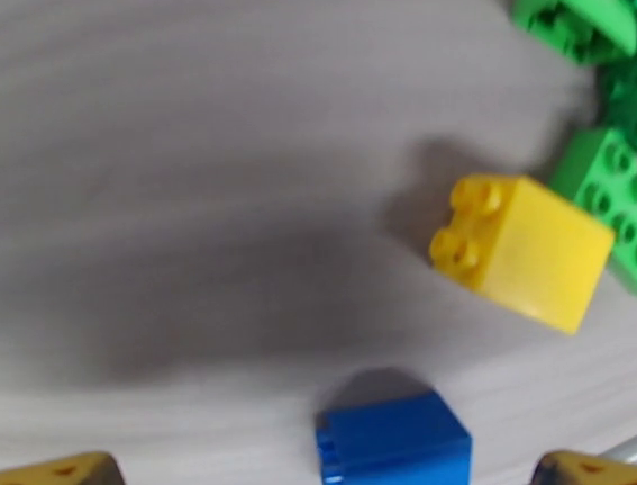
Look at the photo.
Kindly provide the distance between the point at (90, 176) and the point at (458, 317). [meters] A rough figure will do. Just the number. 0.12
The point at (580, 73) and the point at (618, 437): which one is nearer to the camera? point at (580, 73)
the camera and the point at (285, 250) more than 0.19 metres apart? No.
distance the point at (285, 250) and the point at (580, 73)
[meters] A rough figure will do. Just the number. 0.12
